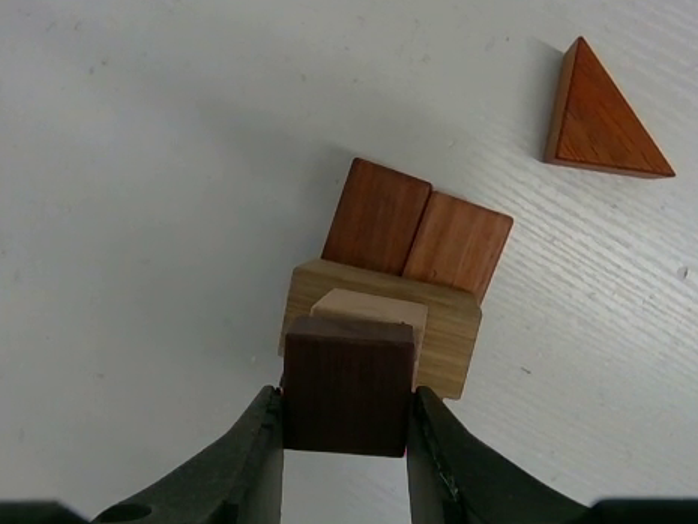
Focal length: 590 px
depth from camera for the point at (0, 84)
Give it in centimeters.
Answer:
Depth: 26.8 centimeters.
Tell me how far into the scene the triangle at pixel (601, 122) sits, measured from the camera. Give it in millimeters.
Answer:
Roughly 206 millimeters from the viewpoint.
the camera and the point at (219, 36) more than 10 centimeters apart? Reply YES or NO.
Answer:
YES.
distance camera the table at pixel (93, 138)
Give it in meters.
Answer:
Roughly 0.264 meters.
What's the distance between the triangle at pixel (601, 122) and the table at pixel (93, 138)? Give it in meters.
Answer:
Estimated: 0.208 meters.
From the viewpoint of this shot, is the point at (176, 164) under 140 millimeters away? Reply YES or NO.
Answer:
NO.
